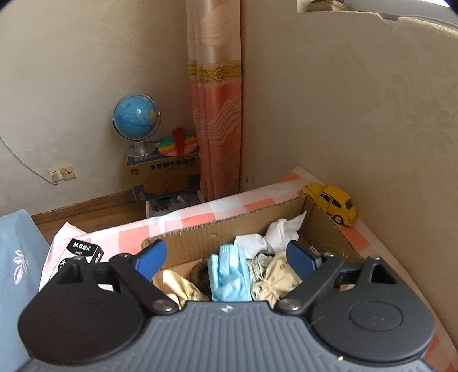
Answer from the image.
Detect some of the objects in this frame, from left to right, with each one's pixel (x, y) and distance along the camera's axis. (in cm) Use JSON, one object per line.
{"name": "white power plug", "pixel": [55, 175], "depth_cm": 91.9}
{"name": "blue globe", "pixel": [136, 116], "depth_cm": 77.9}
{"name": "brown cardboard box", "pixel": [155, 175], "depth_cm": 91.7}
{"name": "rainbow colored toy", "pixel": [180, 144], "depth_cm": 95.7}
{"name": "beige cloth", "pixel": [183, 290], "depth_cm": 21.2}
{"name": "open cardboard box", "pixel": [186, 247], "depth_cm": 25.3}
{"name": "pink curtain", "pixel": [213, 29], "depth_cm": 50.0}
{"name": "light blue cloth", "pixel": [229, 277], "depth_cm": 20.3}
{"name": "white cloth", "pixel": [279, 233], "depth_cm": 26.9}
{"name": "beige cloth", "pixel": [280, 279], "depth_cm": 22.7}
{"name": "yellow toy car", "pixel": [332, 200], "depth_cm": 33.4}

